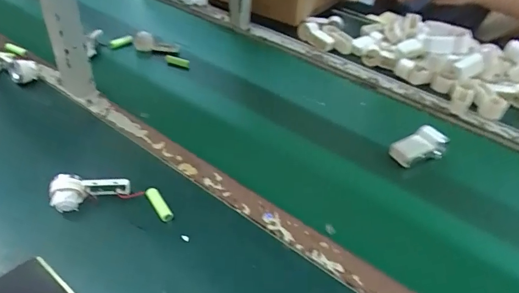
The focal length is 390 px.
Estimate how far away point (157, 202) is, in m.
0.512
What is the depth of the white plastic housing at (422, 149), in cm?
63.3
